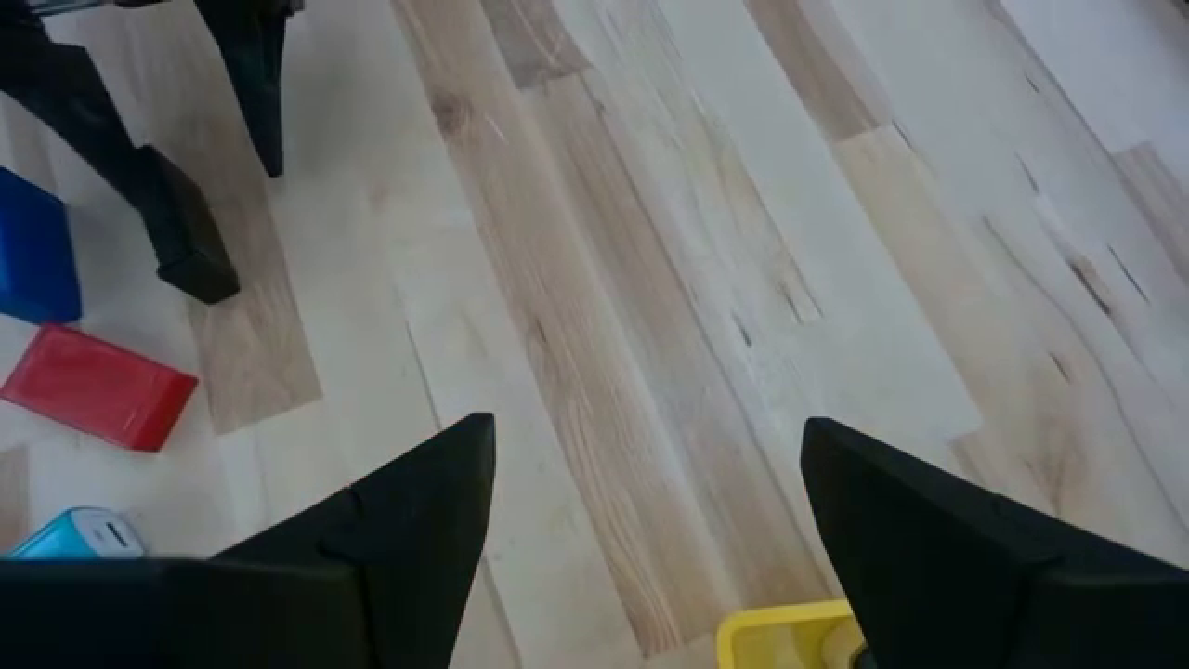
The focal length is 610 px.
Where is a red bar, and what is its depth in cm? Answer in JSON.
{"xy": [84, 381], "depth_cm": 24.2}
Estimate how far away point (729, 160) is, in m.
0.30
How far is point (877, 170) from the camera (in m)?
0.30
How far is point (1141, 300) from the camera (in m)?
0.28
